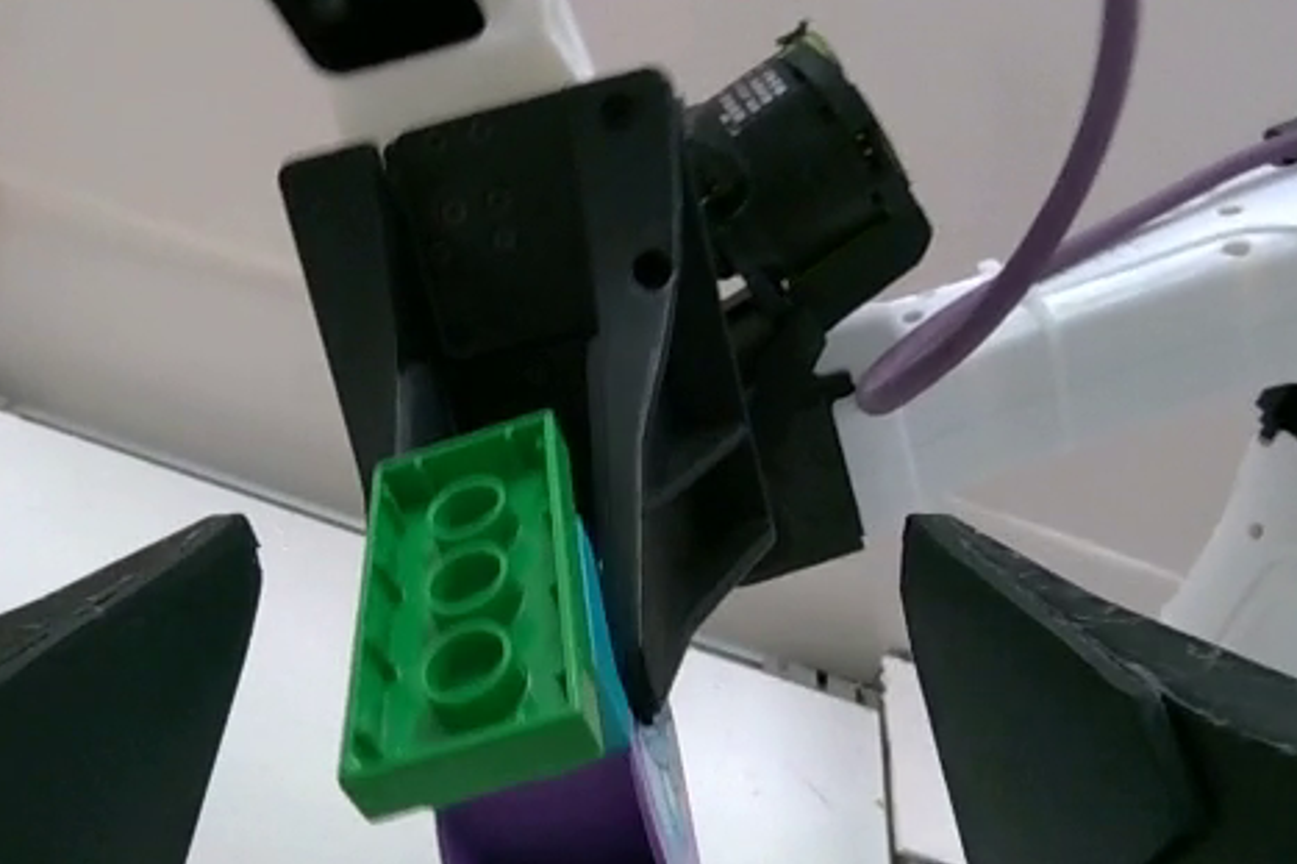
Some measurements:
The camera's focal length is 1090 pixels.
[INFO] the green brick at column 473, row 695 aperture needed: 1.3 inches
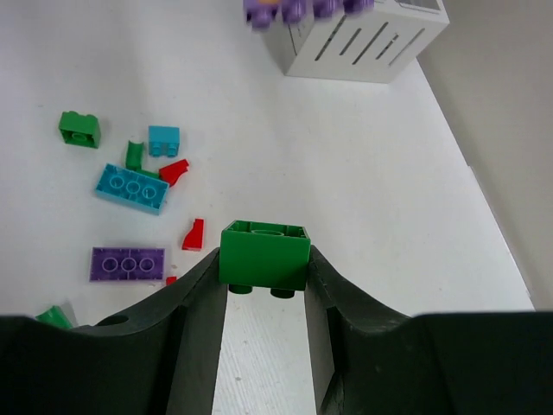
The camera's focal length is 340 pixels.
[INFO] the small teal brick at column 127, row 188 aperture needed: 1.4 inches
